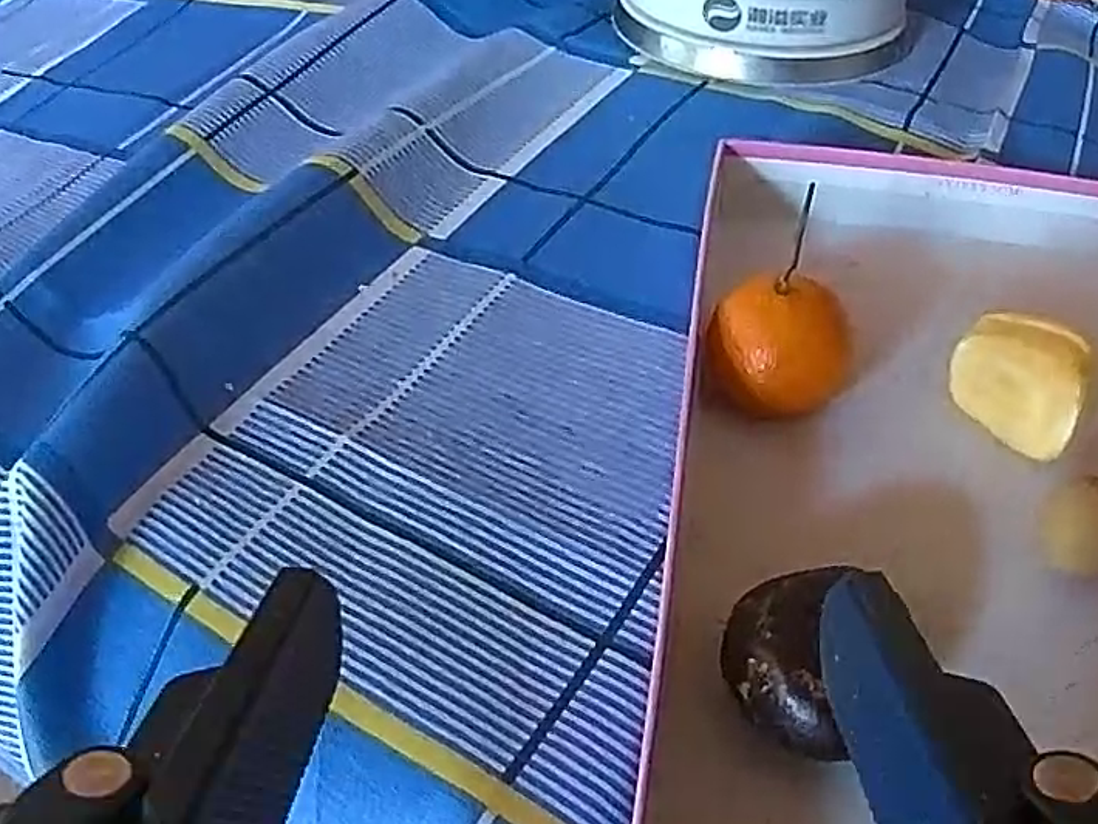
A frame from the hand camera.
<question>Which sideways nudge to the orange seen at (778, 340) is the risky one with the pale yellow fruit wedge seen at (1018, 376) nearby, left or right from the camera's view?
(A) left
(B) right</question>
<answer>B</answer>
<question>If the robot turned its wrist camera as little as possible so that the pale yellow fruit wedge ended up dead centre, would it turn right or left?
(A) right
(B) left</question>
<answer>A</answer>
